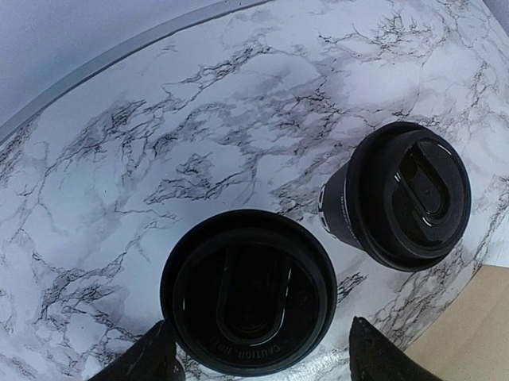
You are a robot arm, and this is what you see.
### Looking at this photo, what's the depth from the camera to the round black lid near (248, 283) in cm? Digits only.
11.5

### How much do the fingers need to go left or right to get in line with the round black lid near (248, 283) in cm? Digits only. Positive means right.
-0.6

